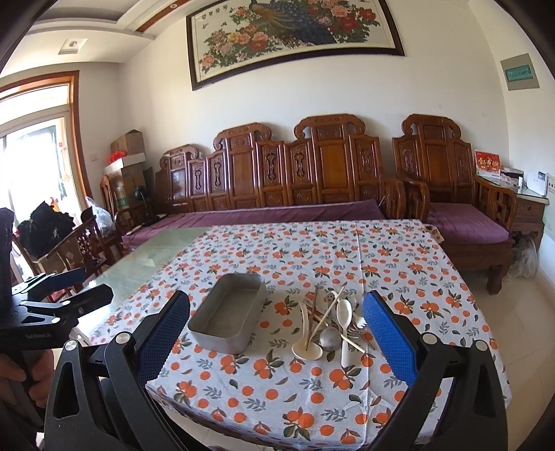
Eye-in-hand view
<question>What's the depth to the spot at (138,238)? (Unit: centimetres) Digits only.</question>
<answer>147.1</answer>
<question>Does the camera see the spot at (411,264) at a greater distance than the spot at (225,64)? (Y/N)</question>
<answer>N</answer>
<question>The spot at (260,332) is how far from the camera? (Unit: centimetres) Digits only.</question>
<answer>41.7</answer>
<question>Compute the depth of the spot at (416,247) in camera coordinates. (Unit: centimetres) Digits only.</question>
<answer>59.7</answer>
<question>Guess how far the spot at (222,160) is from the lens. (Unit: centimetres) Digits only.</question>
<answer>169.6</answer>
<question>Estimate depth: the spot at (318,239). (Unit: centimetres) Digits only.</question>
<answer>77.1</answer>
